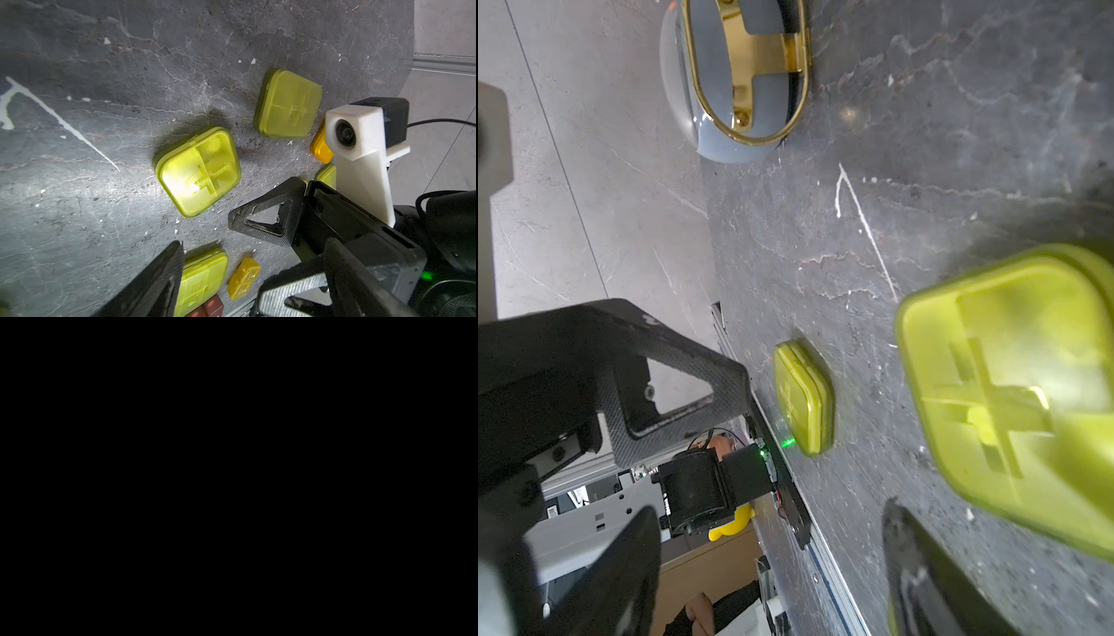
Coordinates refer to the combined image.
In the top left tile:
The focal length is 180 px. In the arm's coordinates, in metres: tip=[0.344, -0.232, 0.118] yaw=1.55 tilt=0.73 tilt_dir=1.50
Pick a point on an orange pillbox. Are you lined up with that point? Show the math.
Orange pillbox: pixel (320, 148)
Spot straight below the gripper: (187, 177)
Gap right in the picture ≈ 0.227 m
Gap up in the picture ≈ -0.053 m (measured parallel to the ground, though from here the point appears above the landing spot)
Picture right, in the arm's axes = (cos(yaw), sin(yaw)) = (cos(1.55), sin(1.55)) = (0.021, 1.000)
Picture up, in the arm's axes = (-sin(yaw), cos(yaw)) = (-1.000, 0.021)
Move = gap right × picture right + gap up × picture up = 0.227 × (0.021, 1.000) + (-0.053) × (-1.000, 0.021) = (0.058, 0.226) m
Goal = tip + move = (0.344, -0.232) + (0.058, 0.226) = (0.402, -0.006) m
Distance to move = √(0.058² + 0.226²) = 0.233 m
Lined up (within 0.02 m)? 0.233 ≥ 0.02, so no
